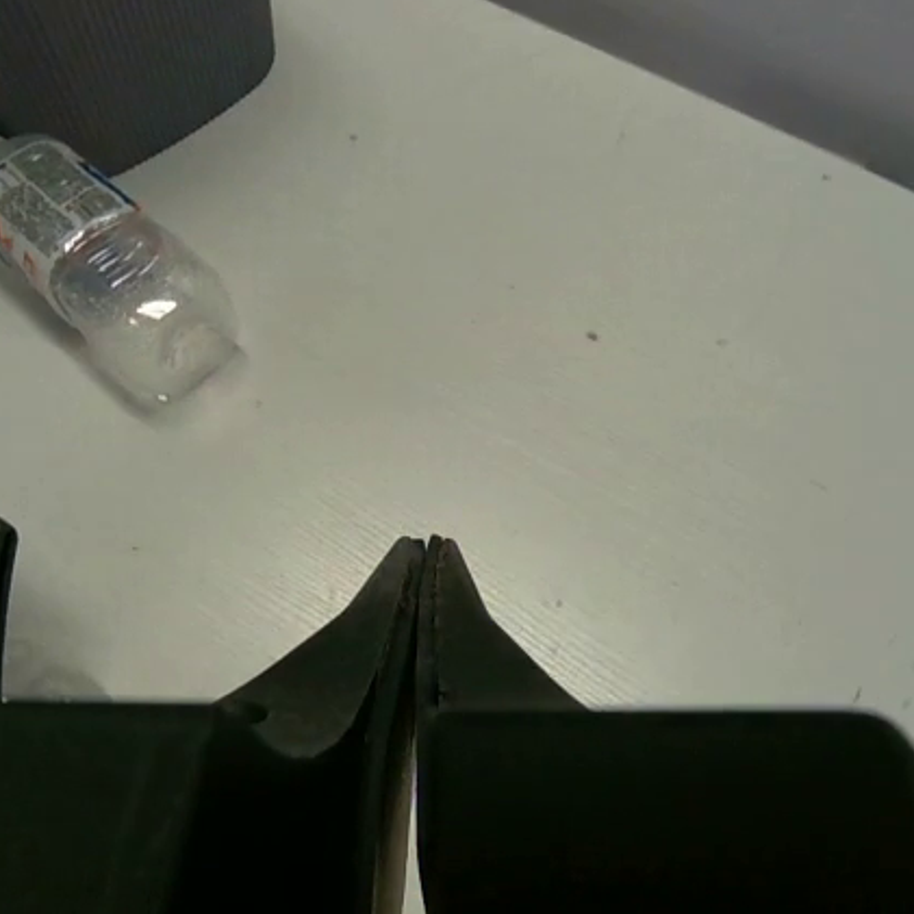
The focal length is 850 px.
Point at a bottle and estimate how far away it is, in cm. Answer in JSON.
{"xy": [150, 311], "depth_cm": 41.7}
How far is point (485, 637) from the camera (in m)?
0.100
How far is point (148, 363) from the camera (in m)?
0.427
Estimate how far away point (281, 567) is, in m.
0.412
